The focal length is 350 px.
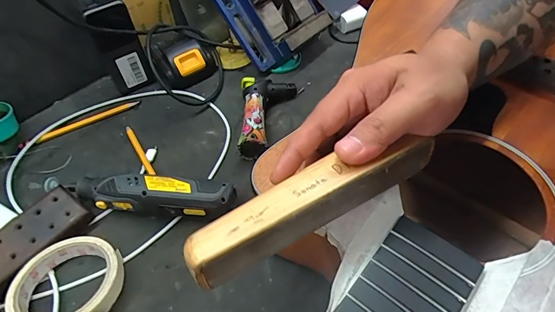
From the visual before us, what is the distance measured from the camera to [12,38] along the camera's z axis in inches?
17.26

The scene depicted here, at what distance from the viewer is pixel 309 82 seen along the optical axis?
1.686 feet

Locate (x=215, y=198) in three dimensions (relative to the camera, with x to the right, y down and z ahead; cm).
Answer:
(-6.3, 4.4, 35.8)

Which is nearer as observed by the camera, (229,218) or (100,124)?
(229,218)

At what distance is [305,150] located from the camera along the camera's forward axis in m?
0.22

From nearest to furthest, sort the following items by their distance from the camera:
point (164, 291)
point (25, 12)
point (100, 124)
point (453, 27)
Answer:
point (453, 27), point (164, 291), point (25, 12), point (100, 124)

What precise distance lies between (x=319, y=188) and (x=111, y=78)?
457 millimetres

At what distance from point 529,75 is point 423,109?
7.09 inches

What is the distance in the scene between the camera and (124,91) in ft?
1.70

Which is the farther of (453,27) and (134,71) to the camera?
(134,71)

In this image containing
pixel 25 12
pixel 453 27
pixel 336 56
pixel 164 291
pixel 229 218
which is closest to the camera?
pixel 229 218

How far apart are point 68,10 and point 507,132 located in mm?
467

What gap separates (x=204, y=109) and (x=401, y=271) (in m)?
0.35

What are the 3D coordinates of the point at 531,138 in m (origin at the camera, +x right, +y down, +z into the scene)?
(0.203, -0.014, 0.281)

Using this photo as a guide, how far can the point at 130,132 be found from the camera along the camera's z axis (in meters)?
0.47

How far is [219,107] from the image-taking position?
49.4 cm

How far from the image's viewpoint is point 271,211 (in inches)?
7.66

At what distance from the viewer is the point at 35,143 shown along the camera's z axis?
466mm

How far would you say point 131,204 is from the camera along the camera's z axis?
1.226ft

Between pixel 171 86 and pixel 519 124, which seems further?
pixel 171 86

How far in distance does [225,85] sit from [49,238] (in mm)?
291

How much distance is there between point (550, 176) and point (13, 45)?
0.59m

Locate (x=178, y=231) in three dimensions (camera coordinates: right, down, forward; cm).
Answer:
(-10.6, 8.1, 37.6)
